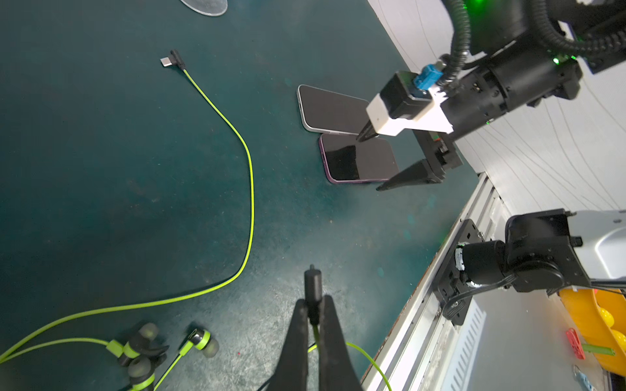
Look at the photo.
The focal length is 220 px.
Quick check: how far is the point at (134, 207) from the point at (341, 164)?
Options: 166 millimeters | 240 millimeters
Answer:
240 millimeters
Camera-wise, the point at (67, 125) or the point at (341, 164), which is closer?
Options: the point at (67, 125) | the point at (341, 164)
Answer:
the point at (67, 125)
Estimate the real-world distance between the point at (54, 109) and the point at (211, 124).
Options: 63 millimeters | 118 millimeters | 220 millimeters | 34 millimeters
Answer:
118 millimeters
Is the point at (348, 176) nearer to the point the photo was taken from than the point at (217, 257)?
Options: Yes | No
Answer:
No
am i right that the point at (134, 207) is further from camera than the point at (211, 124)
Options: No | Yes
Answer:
No
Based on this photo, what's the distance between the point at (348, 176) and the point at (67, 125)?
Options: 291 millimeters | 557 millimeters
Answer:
291 millimeters
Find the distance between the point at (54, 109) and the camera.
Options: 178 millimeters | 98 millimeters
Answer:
178 millimeters
